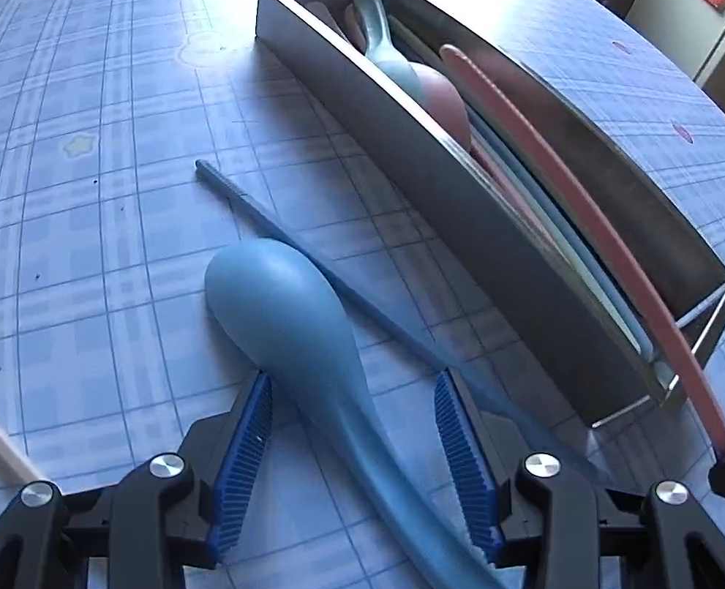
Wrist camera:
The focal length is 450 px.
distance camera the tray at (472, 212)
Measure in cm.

15.1 centimetres

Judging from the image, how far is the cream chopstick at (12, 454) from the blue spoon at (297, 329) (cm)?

9.5 centimetres

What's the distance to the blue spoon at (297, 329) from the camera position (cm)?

12.2 centimetres

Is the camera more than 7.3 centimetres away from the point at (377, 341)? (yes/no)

yes

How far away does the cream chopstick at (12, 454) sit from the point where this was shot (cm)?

9.5 centimetres

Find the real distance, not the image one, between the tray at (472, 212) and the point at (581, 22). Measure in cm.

43.6 centimetres

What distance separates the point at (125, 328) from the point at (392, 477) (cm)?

9.3 centimetres

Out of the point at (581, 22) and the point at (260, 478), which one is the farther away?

the point at (581, 22)

